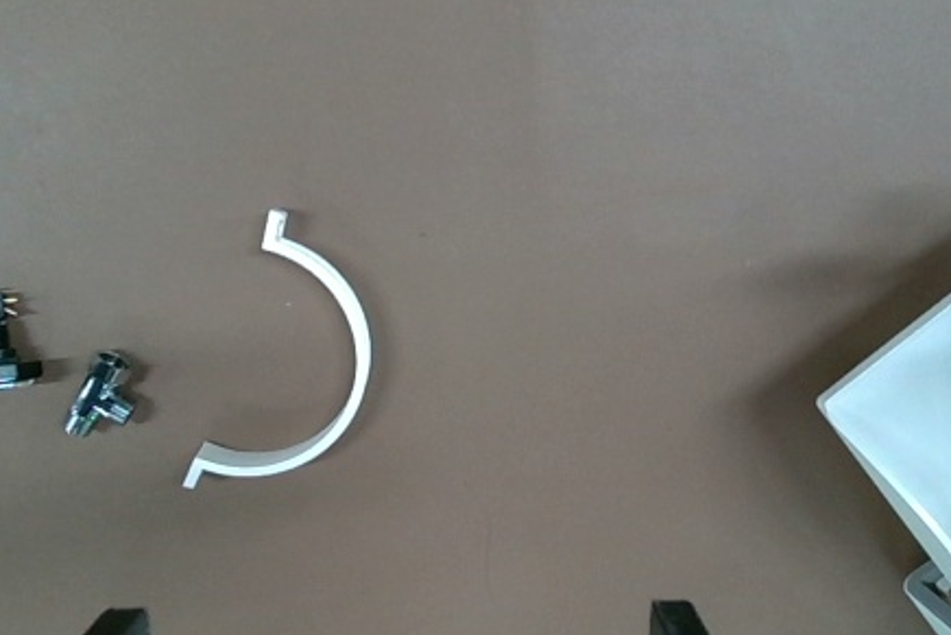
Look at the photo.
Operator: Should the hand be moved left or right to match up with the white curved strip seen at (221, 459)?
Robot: left
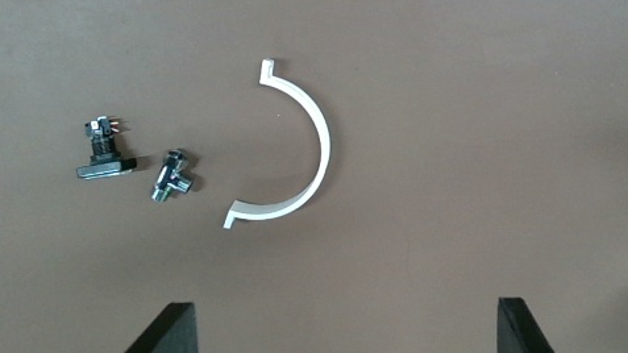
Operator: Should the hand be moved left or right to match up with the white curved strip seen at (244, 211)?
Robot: left
